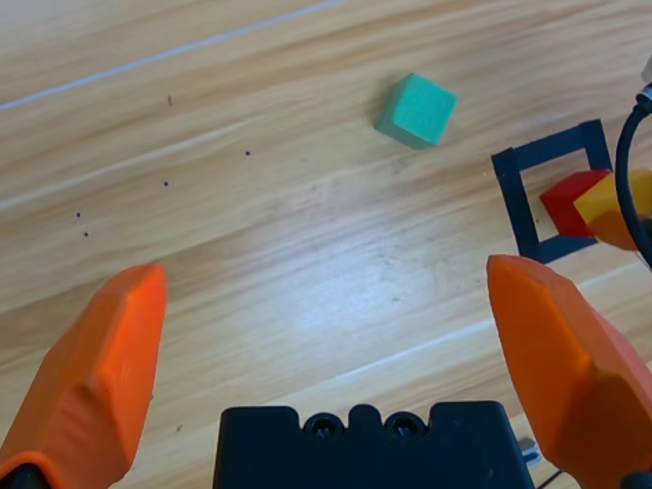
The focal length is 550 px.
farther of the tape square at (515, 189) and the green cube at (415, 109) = The tape square.
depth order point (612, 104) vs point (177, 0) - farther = Point (612, 104).
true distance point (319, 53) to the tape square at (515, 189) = 19.7 cm.
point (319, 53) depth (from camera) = 42.4 cm.
